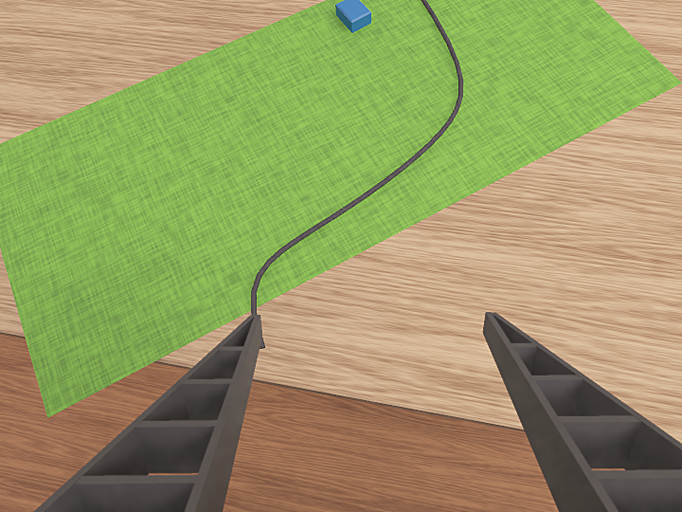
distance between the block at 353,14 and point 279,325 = 309 mm.
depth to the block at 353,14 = 452 mm.
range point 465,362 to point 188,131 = 316 mm.
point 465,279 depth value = 365 mm.
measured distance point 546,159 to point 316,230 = 207 mm.
